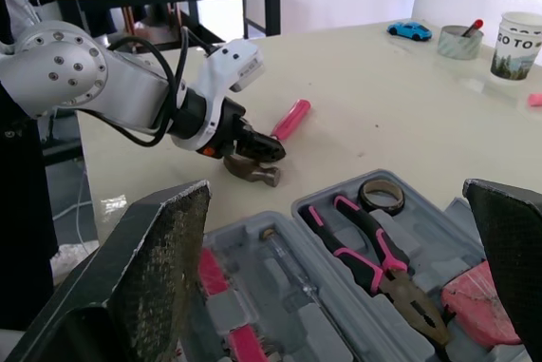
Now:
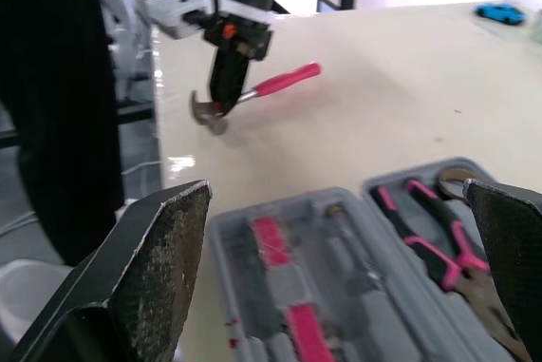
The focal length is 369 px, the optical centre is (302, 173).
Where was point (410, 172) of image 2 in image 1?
[336, 188]
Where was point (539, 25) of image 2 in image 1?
[443, 40]
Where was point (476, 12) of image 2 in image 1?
[389, 31]
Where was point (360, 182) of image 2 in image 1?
[290, 204]
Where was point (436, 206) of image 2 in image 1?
[360, 218]
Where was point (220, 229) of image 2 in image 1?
hidden
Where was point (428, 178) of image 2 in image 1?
[352, 192]
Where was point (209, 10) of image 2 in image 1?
moved
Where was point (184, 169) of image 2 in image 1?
[115, 211]
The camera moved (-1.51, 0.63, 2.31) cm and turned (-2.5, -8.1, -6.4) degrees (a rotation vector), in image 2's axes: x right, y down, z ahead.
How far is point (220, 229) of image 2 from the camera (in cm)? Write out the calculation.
Match in image 1: hidden, so can't triangulate
Depth by eye: about 27.8 cm
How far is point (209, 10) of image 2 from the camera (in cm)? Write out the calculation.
Match in image 1: it moved, so can't triangulate
Depth by eye: about 31.4 cm
